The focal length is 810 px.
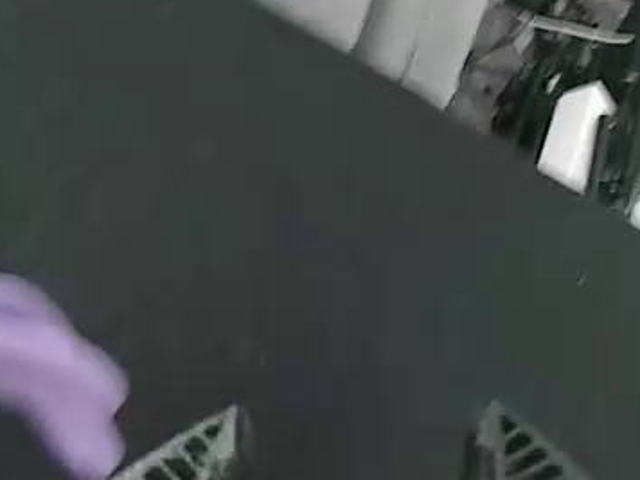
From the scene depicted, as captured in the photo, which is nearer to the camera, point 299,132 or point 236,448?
point 236,448

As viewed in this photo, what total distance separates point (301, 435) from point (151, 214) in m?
0.112

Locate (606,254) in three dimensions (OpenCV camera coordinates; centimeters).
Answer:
(14.8, 0.8, 42.1)

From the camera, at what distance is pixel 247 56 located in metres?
0.401

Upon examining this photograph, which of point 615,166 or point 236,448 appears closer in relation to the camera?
point 236,448

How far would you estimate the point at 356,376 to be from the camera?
34.4cm

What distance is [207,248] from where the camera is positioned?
348 millimetres

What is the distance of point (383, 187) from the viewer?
1.290 feet

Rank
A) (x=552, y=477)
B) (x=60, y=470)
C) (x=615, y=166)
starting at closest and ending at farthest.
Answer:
(x=552, y=477)
(x=60, y=470)
(x=615, y=166)

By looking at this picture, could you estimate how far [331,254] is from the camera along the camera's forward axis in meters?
0.367

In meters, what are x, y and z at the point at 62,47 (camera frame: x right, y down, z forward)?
(-0.114, -0.084, 0.368)

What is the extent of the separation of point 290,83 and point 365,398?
6.25 inches

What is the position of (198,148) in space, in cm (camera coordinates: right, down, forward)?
(-5.4, -4.1, 36.9)

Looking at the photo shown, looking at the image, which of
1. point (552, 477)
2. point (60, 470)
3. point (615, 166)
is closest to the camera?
point (552, 477)

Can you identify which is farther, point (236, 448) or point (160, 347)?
point (160, 347)

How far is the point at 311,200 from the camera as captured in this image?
376 mm

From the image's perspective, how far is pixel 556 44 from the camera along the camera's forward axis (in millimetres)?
1530

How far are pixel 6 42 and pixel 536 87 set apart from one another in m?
1.209

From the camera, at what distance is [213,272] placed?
344 millimetres

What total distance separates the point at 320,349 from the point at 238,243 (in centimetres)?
5.8

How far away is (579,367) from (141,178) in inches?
8.66

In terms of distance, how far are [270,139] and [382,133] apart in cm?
5.9

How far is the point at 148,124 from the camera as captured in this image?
1.199ft
